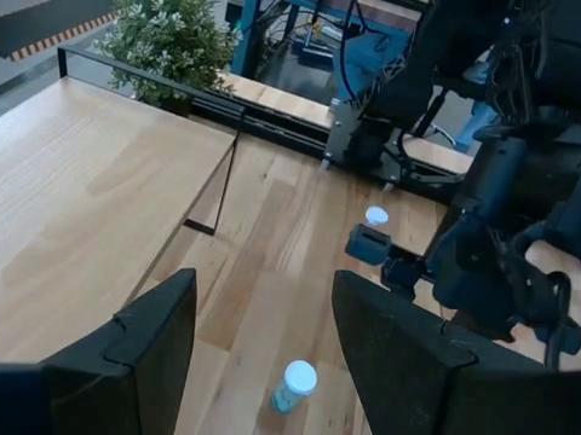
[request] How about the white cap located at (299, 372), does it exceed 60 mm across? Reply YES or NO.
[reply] NO
